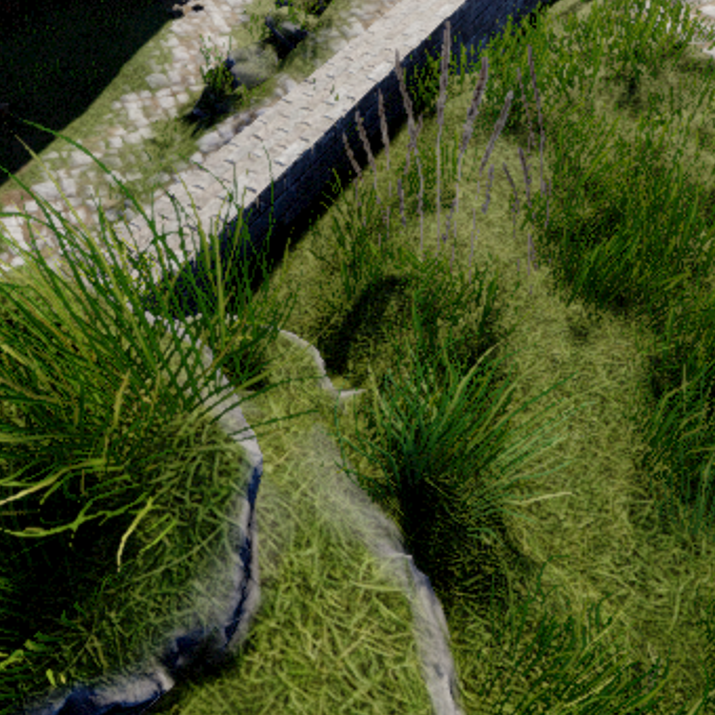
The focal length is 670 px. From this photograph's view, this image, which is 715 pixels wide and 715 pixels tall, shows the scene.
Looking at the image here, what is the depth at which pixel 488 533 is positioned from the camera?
2.98 m

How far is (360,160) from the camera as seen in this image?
6000 millimetres

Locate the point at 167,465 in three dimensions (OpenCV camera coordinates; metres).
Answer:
(-0.61, 0.35, 2.12)

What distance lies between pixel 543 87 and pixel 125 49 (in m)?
11.8

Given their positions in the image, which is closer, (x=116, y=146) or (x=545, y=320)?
(x=545, y=320)

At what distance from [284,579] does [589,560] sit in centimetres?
154

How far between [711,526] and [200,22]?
15664 millimetres

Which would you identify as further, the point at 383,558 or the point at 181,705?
the point at 383,558

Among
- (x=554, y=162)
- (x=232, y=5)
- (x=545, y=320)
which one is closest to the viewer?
(x=545, y=320)

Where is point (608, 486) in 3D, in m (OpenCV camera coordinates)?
(1.26, 0.66, 3.34)

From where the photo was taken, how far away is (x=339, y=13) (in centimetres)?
1394

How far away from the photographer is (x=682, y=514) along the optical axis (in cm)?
326

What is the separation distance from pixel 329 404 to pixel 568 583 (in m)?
1.38

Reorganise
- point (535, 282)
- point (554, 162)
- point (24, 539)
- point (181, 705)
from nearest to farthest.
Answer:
point (181, 705)
point (24, 539)
point (535, 282)
point (554, 162)

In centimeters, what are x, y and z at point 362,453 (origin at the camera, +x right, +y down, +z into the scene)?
(2, 43, 293)

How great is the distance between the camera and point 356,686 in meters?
2.07

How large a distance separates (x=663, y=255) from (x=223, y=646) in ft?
11.9

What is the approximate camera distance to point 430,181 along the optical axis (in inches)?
190

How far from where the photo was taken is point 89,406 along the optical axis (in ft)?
7.10

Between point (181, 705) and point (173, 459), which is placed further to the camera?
point (173, 459)

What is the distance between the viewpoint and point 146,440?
7.26 feet

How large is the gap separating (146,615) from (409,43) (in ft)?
19.3

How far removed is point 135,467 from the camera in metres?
2.14
